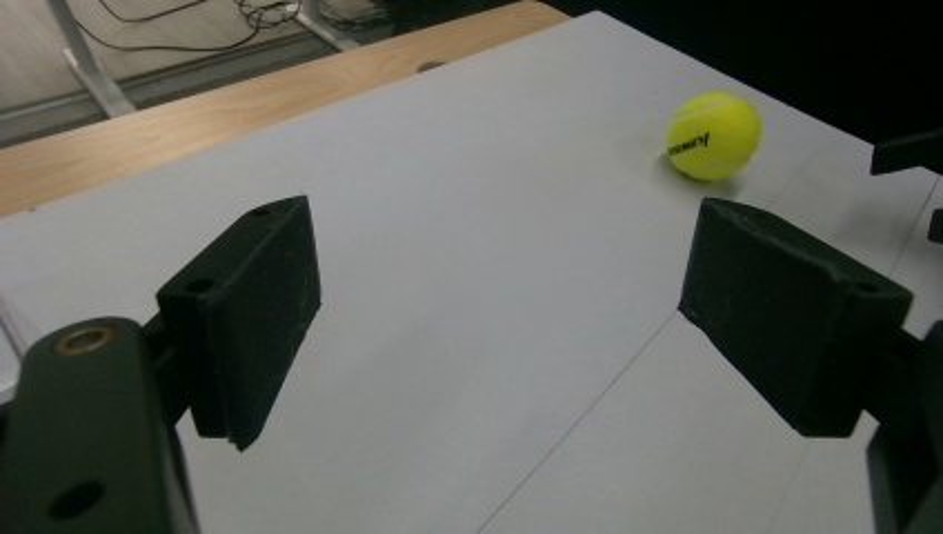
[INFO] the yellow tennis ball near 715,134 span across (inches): 2.5
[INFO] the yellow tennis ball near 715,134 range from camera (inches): 13.7
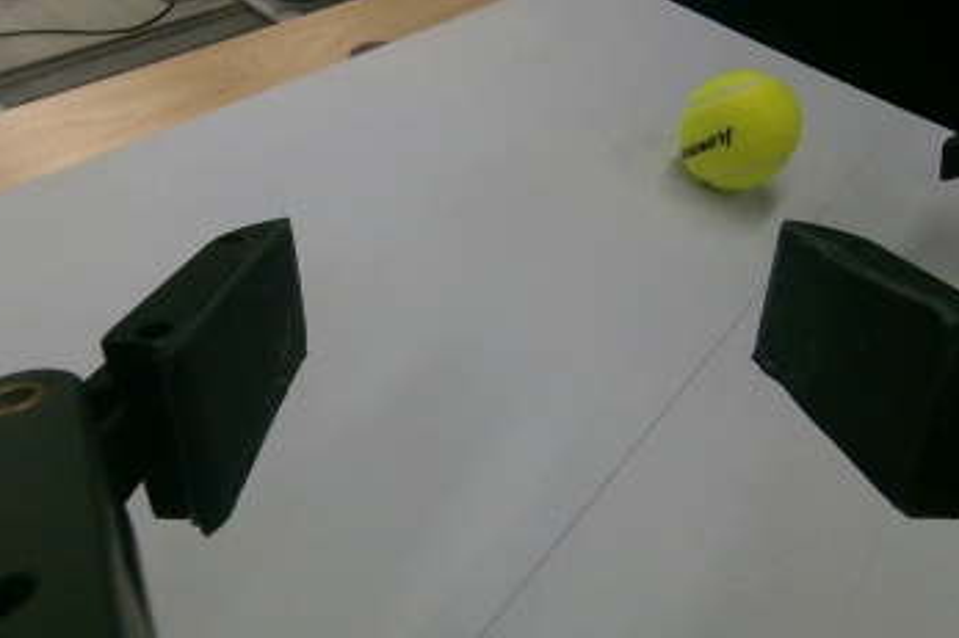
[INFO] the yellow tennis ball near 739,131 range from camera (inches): 12.6
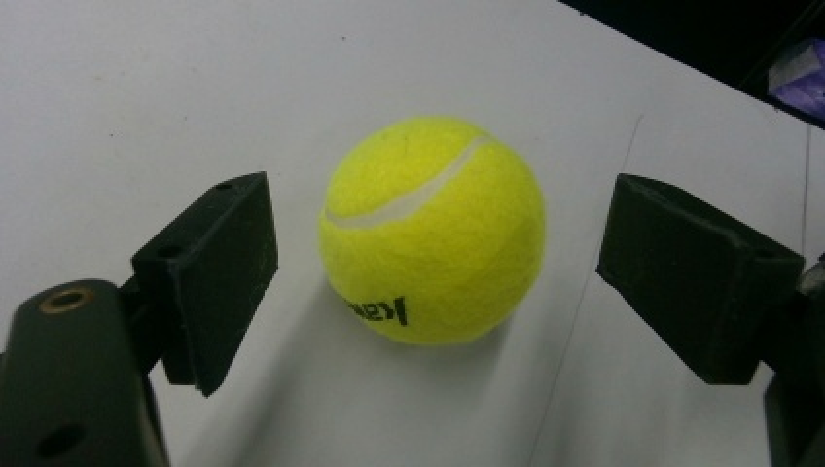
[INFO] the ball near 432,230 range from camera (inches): 3.8
